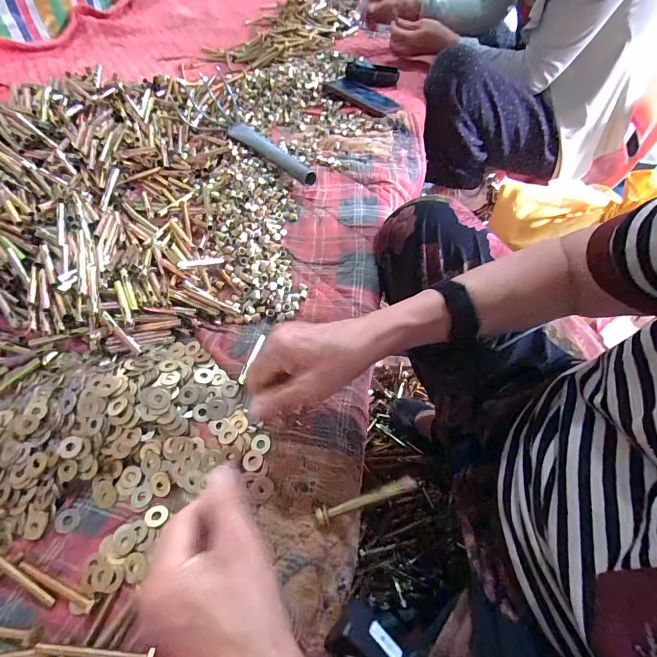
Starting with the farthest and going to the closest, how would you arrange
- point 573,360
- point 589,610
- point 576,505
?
point 573,360
point 576,505
point 589,610

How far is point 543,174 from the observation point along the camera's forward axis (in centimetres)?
91.0

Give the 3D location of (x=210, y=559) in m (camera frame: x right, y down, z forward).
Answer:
(-0.069, 0.135, 0.212)

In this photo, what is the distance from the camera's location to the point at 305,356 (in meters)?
0.287

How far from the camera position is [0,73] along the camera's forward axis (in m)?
0.821

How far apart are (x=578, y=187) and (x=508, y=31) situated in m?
0.542

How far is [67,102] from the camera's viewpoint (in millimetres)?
602

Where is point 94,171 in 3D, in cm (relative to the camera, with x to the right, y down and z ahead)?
(-36.7, -24.6, 56.6)

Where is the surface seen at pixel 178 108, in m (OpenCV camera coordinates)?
(-0.289, -0.425, 0.696)

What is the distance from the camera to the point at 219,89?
690 millimetres

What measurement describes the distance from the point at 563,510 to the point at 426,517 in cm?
33.4

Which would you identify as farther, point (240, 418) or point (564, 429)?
point (240, 418)

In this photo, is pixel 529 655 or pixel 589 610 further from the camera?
pixel 529 655

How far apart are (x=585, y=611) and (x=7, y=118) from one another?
87.2 cm

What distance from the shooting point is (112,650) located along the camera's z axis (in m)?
0.270

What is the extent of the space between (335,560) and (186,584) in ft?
0.487

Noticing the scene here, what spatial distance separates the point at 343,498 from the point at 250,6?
138.4cm

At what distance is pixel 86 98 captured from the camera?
60.9cm

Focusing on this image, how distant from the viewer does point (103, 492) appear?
340 mm

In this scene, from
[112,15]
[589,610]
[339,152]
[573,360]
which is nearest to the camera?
[589,610]

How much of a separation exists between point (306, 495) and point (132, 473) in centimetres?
16.9

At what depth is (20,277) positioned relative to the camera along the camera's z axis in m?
0.454

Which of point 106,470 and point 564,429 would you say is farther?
point 106,470
